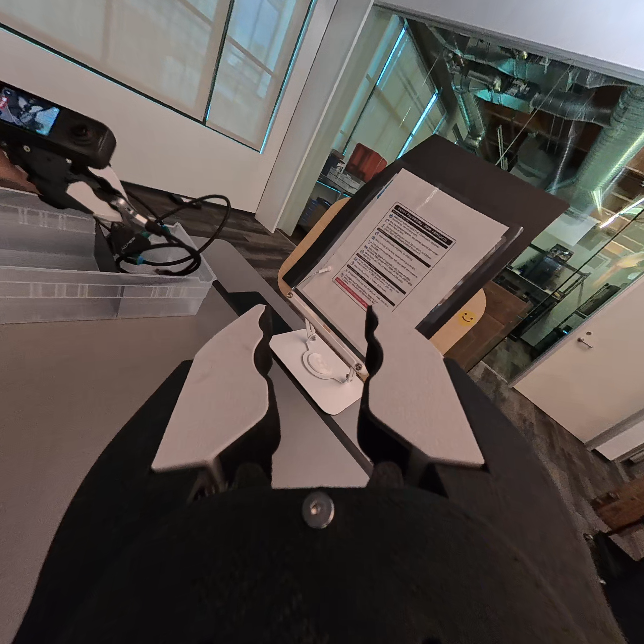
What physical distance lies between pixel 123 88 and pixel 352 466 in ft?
10.032

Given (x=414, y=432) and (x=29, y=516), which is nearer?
(x=414, y=432)

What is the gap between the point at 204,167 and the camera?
9.380ft

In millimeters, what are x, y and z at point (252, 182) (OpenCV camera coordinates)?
(-856, -1722, 3339)

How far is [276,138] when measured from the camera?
10.419 feet

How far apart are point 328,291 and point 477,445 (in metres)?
0.450

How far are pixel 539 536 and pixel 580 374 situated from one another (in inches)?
166.29

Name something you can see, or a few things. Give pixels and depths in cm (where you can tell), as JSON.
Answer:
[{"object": "clear stand", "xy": [400, 258]}, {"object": "grey table", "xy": [87, 366], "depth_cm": 37.3}]

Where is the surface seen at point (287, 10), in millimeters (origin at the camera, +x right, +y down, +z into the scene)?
(-318, -2887, 2502)

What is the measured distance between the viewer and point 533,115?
4.170 meters

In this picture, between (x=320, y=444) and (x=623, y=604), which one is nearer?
(x=320, y=444)

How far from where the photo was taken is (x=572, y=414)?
3169 mm

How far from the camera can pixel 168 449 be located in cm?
6.5

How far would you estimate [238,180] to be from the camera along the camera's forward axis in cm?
321.3

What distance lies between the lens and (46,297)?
1.189 ft

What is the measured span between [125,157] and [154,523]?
10.579ft

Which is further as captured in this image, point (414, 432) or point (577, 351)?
point (577, 351)

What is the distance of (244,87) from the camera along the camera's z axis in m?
2.671
